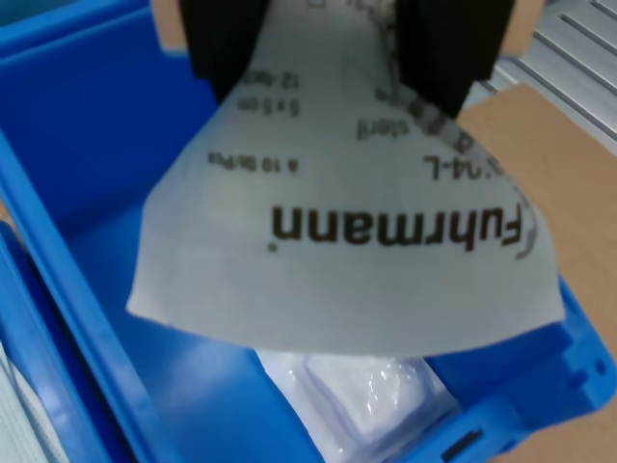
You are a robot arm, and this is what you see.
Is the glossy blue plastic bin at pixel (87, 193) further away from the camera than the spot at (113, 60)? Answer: Yes.
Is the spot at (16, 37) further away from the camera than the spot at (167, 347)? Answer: No.
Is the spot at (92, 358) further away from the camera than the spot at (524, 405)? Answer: No.
